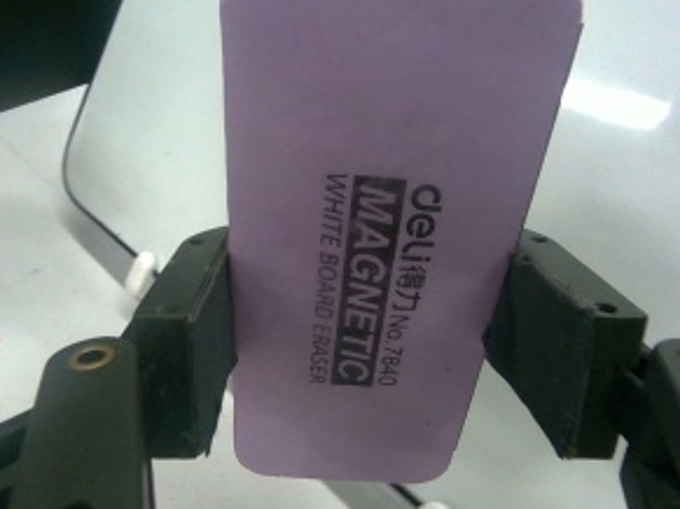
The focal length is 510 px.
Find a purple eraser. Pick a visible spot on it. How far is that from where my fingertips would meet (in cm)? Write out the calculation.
Where the fingertips would meet: at (356, 274), depth ~ 11.2 cm
Purple eraser: at (398, 54), depth ~ 6.8 cm
Ahead = object depth - fingertip depth = 6.8 - 11.2 = -4.4 cm
Right of the fingertips ~ 0.2 cm
Down from the fingertips ~ -3.3 cm
Total distance = sqrt(ahead**2 + right**2 + down**2) = sqrt((-4.4)**2 + 0.2**2 + (-3.3)**2) = 5.5 cm
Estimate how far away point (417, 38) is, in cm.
6.7
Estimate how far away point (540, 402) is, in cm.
8.0
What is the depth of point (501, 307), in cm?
8.9
